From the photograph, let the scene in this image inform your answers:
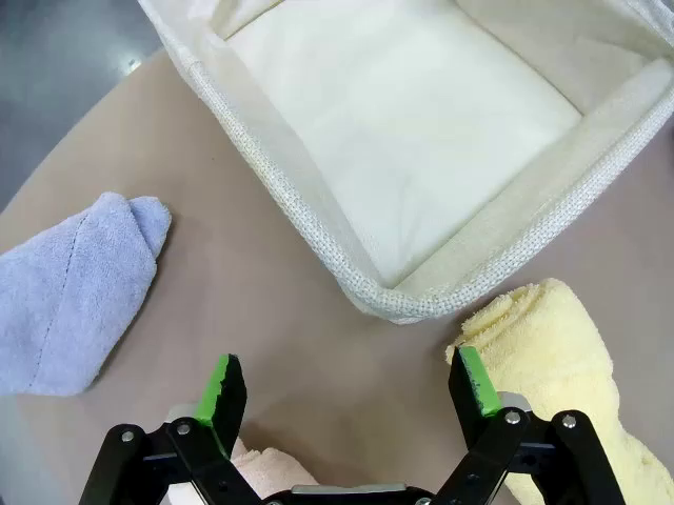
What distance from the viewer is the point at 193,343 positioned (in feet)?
0.85

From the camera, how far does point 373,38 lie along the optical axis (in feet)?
0.86

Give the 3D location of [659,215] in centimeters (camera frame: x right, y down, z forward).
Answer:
(25.3, -3.3, 22.0)

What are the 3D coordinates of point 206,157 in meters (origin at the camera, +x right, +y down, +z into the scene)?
(-0.098, -0.076, 0.273)

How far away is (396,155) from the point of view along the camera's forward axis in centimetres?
24.7

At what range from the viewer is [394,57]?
25.7 centimetres

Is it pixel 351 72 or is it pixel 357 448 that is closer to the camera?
pixel 357 448

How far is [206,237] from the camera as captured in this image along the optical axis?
0.873ft

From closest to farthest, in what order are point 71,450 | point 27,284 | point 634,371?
point 27,284 → point 634,371 → point 71,450

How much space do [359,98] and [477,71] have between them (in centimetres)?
9.2

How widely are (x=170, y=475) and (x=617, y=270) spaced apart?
0.29m

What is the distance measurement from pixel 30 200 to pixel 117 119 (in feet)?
0.45

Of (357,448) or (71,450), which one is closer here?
(357,448)

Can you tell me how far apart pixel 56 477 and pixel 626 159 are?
1.635ft

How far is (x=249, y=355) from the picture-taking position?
0.25 m

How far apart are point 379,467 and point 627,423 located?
19.2 centimetres

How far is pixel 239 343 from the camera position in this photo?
10.02 inches

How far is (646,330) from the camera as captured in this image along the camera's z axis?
0.700 ft

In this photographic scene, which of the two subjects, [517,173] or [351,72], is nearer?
[517,173]

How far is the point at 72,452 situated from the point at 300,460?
233 mm

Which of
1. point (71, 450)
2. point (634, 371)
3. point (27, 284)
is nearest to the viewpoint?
point (27, 284)

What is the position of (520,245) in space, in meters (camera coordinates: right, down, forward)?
(0.056, -0.003, 0.106)

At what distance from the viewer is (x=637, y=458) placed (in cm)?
15.2
